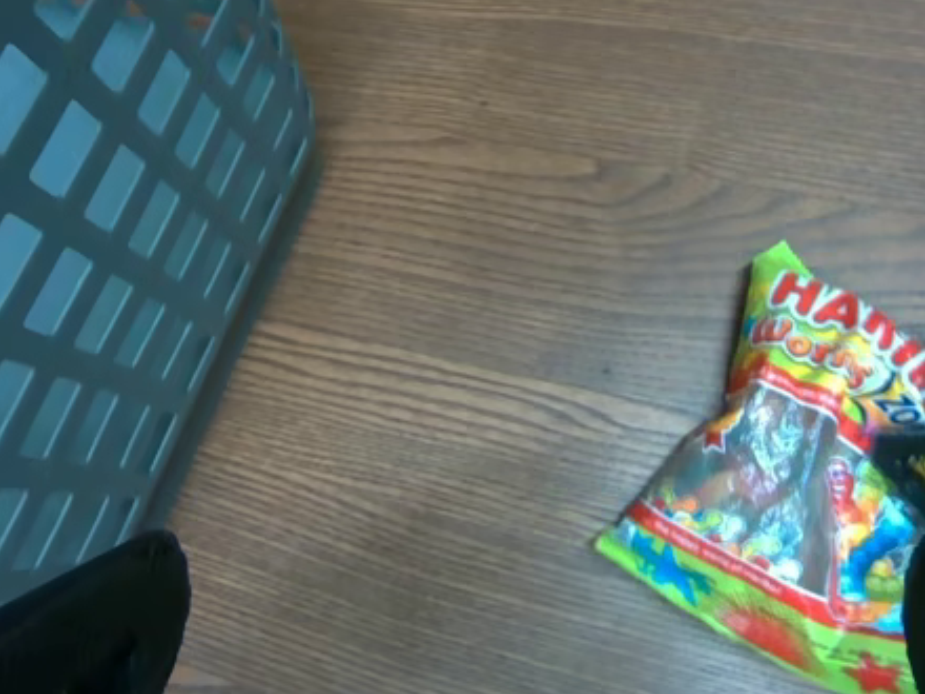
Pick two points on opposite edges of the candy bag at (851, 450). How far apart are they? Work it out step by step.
Actual size ≈ 13.6 cm
Opposite edges: (745, 641), (912, 342)
Size in pixels = sqrt((912 - 745)^2 + (641 - 342)^2) = 342 px
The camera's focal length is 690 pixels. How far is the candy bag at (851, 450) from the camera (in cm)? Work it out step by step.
Distance = focal length * actual size / size in pixels = 690 * 13.6 / 342 = 27.4 cm
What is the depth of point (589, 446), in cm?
31.7
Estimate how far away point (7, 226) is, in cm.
18.1
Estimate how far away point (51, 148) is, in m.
0.19
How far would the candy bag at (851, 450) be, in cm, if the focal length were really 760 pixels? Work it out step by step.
Distance = focal length * actual size / size in pixels = 760 * 13.6 / 342 = 30.2 cm
